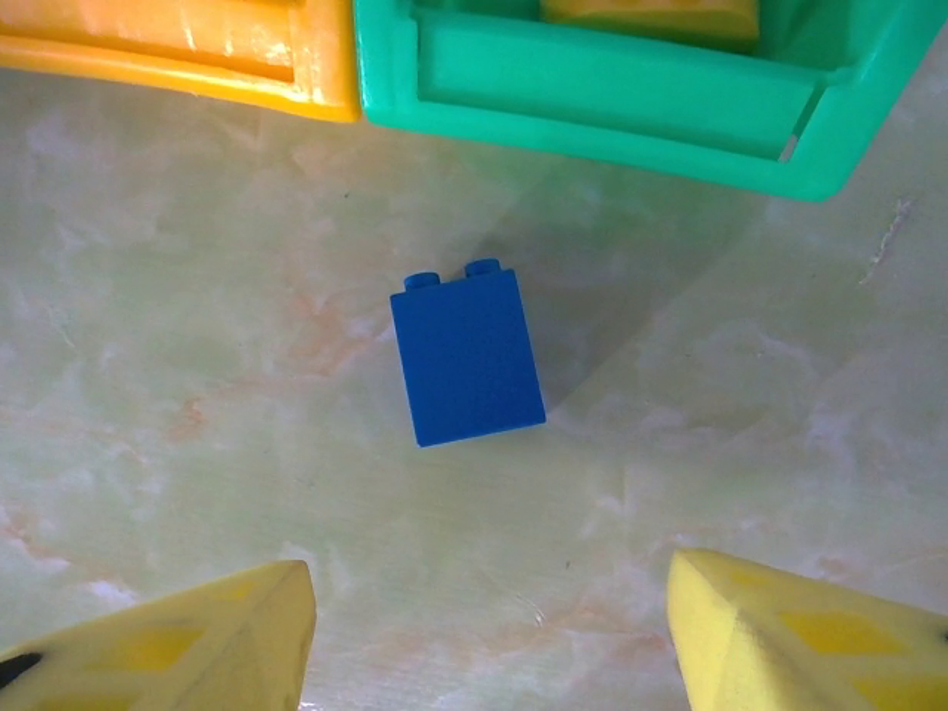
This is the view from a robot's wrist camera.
Q: To get the orange bin @ 282,55 more centred, should the arm rotate the camera a bit left?
A: yes
Q: For someone behind the camera facing the same way, is the orange bin @ 282,55 on their left-hand side?
A: yes
